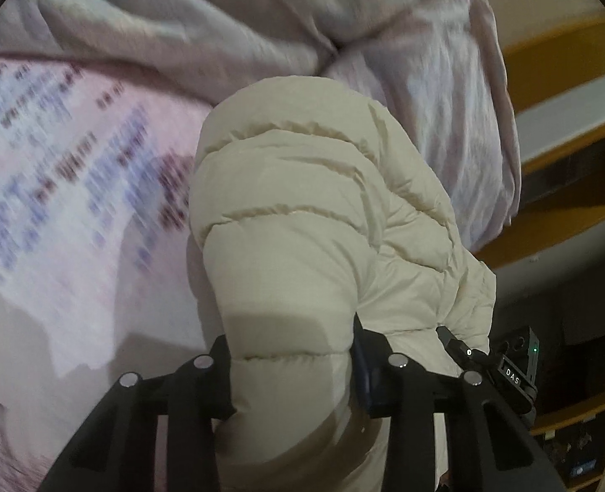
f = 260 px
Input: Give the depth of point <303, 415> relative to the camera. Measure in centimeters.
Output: That's 7.3 centimeters.
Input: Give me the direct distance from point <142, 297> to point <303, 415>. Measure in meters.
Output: I get 0.125 meters.
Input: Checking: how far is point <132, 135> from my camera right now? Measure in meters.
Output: I'd estimate 0.166 meters.
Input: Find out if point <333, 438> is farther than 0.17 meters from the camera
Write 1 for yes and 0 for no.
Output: 0
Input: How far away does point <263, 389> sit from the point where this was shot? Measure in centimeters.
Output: 7.7 centimeters from the camera.
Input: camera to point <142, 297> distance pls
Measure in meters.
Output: Estimated at 0.141 meters.
